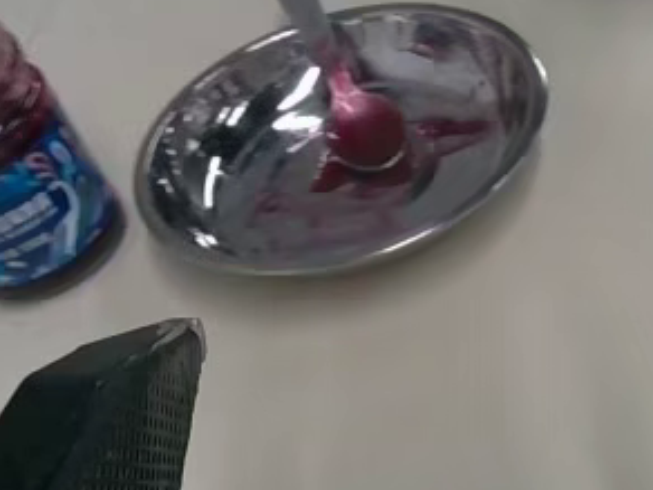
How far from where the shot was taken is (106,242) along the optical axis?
0.315 metres

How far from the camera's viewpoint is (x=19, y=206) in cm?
28.6

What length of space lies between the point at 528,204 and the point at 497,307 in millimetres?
43

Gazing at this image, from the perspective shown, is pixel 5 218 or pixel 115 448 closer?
pixel 115 448

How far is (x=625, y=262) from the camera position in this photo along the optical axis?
25.1 cm

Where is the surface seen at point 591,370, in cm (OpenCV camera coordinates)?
(7.0, 3.3, 22.8)

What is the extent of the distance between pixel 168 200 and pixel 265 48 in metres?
0.076

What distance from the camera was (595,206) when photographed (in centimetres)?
27.1

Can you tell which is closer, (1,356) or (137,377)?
(137,377)

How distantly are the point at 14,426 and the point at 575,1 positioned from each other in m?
0.331

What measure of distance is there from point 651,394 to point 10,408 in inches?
7.10

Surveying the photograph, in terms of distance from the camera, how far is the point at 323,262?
0.263 meters

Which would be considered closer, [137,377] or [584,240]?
[137,377]

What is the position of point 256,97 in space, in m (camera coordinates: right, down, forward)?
(-0.026, -0.055, 0.336)

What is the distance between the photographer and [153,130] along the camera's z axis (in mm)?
325

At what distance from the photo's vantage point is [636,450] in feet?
0.683

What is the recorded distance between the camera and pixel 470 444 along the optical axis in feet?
0.733
